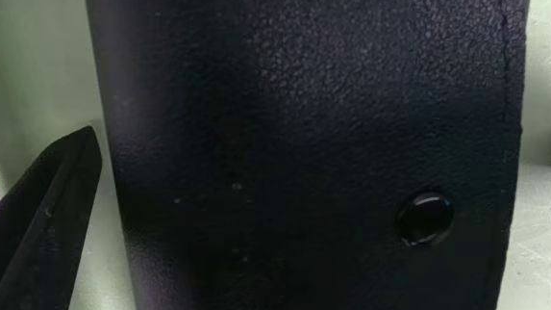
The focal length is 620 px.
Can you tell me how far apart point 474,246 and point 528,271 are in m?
0.04

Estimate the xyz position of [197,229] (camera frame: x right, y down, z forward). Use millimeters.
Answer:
(-11, 11, 92)

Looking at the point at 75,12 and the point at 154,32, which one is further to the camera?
the point at 75,12

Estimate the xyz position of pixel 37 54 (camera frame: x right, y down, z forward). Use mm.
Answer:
(-47, -20, 124)

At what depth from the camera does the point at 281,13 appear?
3.11 inches

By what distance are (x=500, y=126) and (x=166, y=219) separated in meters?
0.05

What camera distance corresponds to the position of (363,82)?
0.282 ft

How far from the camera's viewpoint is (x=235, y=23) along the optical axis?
0.08 m

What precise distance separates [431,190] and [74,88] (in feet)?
0.24

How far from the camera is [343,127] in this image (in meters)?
0.09

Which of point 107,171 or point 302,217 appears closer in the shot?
point 302,217

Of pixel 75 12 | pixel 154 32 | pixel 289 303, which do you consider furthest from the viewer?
pixel 75 12

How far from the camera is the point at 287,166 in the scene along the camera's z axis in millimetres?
89

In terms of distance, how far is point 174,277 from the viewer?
0.317 ft

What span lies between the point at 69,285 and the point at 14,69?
0.05 m

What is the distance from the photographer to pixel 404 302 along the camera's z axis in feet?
0.35

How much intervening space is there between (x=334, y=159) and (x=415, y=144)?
0.043ft

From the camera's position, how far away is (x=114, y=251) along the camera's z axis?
0.14 metres

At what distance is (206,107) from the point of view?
8.3cm

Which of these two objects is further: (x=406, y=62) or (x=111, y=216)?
(x=111, y=216)

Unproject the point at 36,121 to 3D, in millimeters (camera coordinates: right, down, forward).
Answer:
(-50, -7, 130)

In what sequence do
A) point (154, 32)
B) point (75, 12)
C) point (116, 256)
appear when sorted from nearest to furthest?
1. point (154, 32)
2. point (75, 12)
3. point (116, 256)
